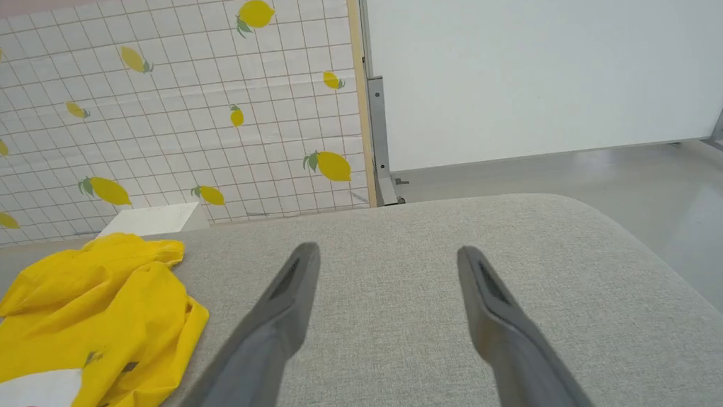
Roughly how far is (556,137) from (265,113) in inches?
33.80

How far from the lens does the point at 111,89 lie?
0.779 m

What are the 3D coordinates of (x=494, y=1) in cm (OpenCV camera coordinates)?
(33.2, -50.3, 86.7)

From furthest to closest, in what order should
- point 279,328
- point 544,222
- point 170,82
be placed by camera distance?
point 170,82, point 544,222, point 279,328

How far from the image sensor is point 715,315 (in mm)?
274

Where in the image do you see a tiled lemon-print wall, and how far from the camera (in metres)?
[134, 109], 0.804 metres

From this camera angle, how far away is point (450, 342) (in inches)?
9.89

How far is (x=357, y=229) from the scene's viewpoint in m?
0.396

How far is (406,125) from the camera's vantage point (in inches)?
40.38

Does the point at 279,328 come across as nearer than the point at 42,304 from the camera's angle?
Yes

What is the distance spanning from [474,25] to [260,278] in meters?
0.861

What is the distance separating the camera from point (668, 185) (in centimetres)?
99.0

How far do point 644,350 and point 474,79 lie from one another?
33.59 inches

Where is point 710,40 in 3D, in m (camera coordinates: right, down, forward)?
(0.984, -0.462, 0.919)

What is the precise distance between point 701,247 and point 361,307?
949mm

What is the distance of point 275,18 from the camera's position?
0.719 meters

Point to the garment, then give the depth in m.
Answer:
[72, 337], 0.256 m

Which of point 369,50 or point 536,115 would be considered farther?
point 536,115

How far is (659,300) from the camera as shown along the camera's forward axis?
0.288 m
